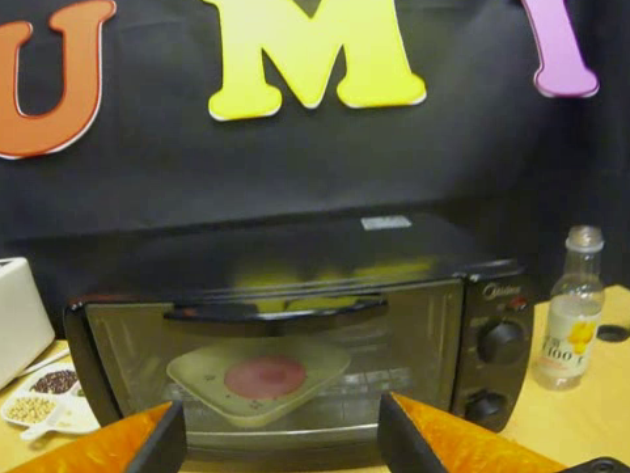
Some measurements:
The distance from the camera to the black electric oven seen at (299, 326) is 24.9 cm.
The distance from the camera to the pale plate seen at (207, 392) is 28.5 cm.
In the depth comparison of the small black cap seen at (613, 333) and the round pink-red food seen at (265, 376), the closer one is the round pink-red food.
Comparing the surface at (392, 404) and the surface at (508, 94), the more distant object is the surface at (508, 94).
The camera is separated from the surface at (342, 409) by 29.6 cm.
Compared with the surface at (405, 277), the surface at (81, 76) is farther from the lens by 29.0 cm.
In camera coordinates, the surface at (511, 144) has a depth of 61.0 cm.
